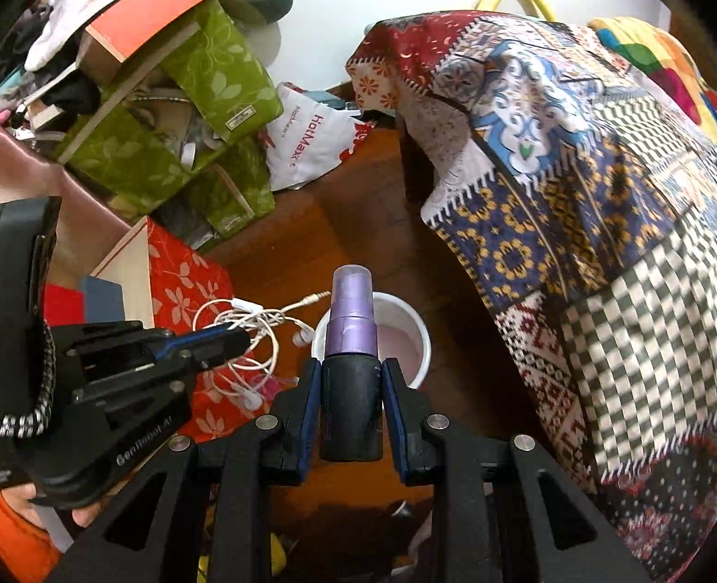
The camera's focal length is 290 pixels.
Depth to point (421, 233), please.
68 cm
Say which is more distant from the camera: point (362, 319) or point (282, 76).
point (282, 76)
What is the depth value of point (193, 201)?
63 cm
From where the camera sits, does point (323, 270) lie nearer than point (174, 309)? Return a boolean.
false
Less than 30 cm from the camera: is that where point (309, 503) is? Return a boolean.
false
